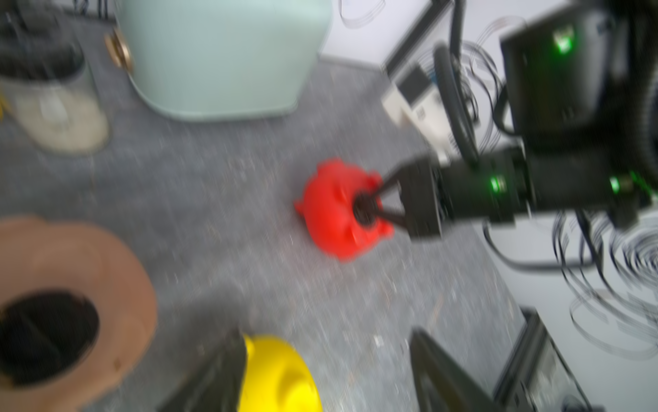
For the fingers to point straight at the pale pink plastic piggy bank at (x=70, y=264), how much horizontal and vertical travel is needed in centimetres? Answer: 14.6 centimetres to the left, then 0.2 centimetres up
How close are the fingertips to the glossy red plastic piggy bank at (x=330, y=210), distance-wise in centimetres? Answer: 18.1 centimetres
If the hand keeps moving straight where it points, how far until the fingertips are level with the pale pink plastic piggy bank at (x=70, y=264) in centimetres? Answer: 4.1 centimetres
